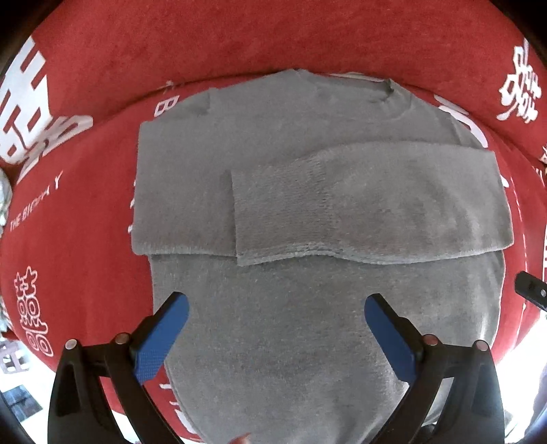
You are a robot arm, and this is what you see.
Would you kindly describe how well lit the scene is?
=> The scene is brightly and fairly evenly lit, so the fabric is easy to see.
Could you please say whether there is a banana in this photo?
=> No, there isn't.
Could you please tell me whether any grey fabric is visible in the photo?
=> Yes, there is.
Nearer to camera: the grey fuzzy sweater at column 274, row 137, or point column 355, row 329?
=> Point column 355, row 329.
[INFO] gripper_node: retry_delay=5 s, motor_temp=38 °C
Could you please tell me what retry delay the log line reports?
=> 5 s
